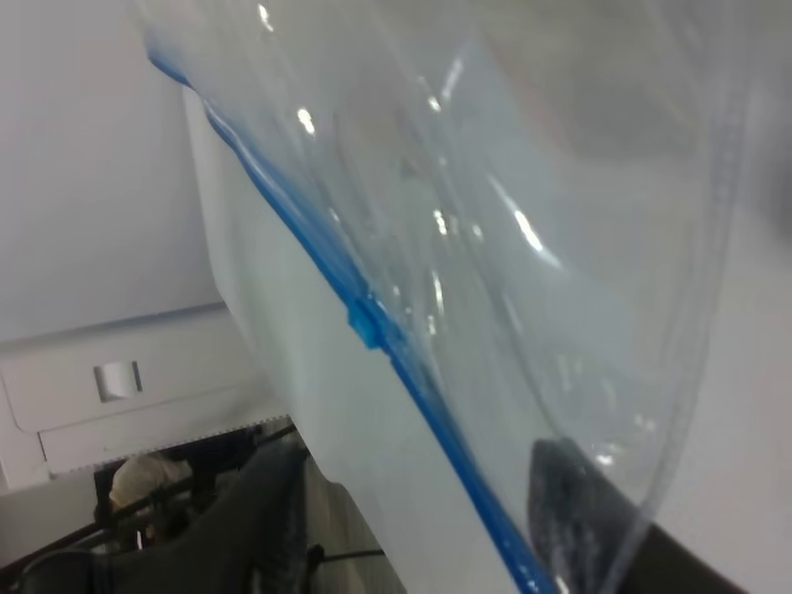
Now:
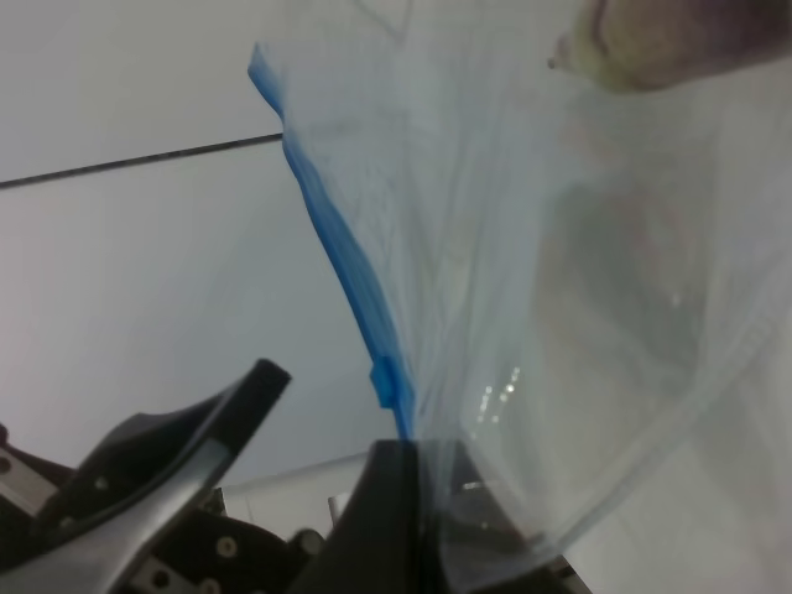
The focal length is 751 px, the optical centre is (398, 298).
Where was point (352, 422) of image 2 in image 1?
[100, 287]
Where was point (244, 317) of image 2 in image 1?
out of view
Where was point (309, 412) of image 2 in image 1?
[49, 274]
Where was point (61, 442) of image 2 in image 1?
out of view
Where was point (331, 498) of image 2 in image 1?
[99, 368]
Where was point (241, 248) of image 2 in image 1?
out of view
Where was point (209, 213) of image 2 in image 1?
out of view
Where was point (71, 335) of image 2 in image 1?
out of view
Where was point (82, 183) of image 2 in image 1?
out of view
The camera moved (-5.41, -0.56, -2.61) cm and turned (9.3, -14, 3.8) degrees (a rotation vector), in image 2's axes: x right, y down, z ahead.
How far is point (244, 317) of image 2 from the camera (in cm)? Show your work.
Match in image 1: out of view, so can't triangulate
Estimated depth ≈ 81.6 cm
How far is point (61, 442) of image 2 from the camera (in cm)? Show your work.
Match in image 1: out of view, so can't triangulate
Estimated depth ≈ 84.4 cm
